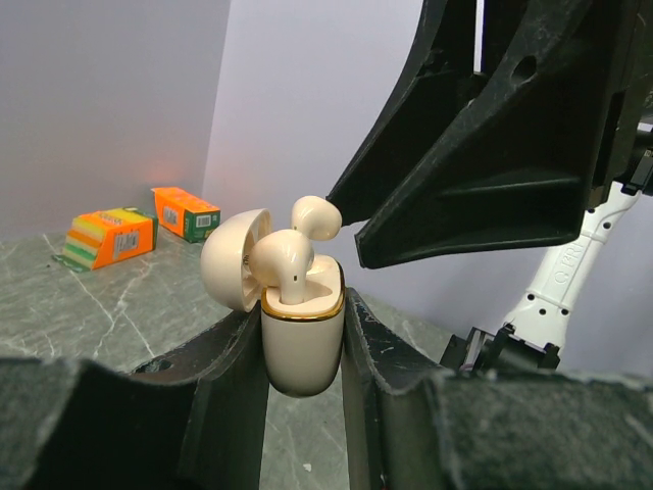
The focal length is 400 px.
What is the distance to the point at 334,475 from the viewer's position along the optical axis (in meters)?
0.402

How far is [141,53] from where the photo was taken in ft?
2.453

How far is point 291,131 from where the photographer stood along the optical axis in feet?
2.832

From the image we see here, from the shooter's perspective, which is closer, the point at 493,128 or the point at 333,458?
the point at 493,128

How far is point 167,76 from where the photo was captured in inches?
31.96

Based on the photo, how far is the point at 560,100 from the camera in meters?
0.132

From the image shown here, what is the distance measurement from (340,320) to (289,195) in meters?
0.812

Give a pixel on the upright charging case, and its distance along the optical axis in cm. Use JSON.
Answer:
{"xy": [301, 352], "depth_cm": 10.1}

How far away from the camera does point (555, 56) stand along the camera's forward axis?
4.48 inches

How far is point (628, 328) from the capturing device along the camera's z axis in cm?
66.3

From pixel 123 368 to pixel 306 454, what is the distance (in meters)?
0.236

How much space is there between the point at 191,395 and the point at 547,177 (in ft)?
0.458

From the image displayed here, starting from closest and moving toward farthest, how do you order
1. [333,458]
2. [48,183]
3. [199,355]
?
[199,355] < [333,458] < [48,183]

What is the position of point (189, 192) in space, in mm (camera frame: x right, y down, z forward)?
(-336, -136, 985)

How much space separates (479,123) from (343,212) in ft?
0.219

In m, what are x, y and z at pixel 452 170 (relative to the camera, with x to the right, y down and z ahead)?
(0.043, -0.026, 0.135)

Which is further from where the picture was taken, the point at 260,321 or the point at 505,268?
the point at 505,268

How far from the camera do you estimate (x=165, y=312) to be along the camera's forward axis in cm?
58.8
